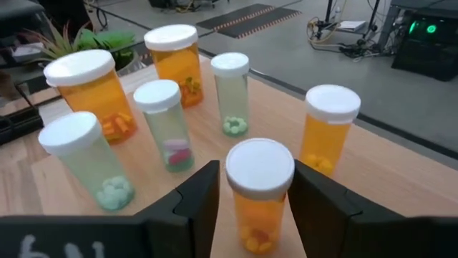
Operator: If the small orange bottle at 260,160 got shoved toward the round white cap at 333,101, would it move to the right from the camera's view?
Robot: Yes.
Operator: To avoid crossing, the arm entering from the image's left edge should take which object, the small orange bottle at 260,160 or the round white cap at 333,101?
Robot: The small orange bottle.
